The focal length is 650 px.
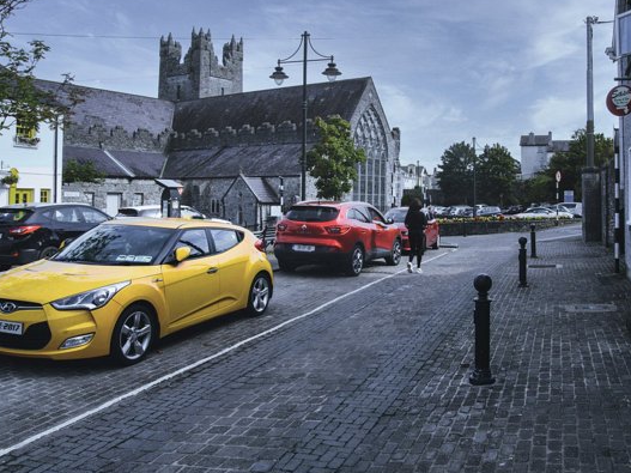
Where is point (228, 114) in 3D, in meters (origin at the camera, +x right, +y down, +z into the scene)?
(-9.47, -13.24, 70.64)

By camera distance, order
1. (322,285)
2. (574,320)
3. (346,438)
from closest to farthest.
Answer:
(346,438), (574,320), (322,285)

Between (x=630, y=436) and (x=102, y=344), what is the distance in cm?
484

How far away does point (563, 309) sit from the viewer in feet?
31.6

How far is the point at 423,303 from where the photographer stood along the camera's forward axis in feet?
34.7

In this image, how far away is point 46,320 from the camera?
6.39 m

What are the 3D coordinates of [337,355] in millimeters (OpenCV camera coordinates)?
(241, 1323, 7229)

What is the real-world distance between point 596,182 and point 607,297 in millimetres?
13241

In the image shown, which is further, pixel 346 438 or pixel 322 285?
pixel 322 285

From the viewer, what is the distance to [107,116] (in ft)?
210

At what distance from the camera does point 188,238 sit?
840 cm

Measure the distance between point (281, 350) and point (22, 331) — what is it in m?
2.77

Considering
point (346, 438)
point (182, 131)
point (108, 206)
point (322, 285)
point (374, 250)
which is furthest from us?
point (182, 131)

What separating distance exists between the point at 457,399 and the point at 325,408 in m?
1.15

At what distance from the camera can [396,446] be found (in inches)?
178

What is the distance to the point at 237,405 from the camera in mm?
5536

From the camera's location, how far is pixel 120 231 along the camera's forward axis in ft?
27.1

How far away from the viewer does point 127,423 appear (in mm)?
5170

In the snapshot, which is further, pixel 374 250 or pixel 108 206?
pixel 108 206

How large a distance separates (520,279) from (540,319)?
359 centimetres

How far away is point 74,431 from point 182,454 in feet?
3.47

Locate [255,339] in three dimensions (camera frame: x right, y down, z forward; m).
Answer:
(-0.75, 1.29, 8.13)
